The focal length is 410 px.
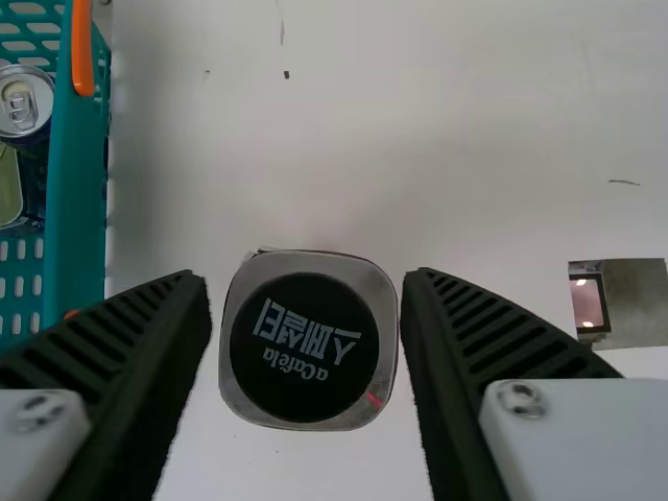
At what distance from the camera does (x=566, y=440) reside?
0.059 meters

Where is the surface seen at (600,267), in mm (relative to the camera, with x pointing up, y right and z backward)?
(-17, 188, -285)

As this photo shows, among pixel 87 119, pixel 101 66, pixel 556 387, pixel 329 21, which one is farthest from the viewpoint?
pixel 329 21

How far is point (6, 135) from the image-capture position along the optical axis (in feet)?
0.902

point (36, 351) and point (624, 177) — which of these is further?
point (624, 177)

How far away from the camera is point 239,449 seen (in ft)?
0.838

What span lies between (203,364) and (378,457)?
0.127 metres

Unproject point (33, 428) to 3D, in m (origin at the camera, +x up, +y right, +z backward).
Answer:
(-0.028, -0.045, -0.061)

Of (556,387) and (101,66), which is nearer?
(556,387)

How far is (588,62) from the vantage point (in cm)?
31.5

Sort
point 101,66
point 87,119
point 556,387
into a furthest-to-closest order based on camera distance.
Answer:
point 101,66 → point 87,119 → point 556,387

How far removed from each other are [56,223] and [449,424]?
0.218 m

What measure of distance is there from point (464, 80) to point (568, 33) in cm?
9.6

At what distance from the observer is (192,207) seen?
284 millimetres

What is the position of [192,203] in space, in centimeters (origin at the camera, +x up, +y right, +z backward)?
(2.9, -9.9, -28.4)

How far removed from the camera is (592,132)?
304 mm

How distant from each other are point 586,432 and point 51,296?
0.750 ft

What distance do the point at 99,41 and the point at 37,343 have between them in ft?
0.921

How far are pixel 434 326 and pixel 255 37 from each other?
0.289 meters

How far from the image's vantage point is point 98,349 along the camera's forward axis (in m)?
0.086

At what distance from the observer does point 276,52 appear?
0.307m

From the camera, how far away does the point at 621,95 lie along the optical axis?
31.0 centimetres

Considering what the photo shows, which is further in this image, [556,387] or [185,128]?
[185,128]
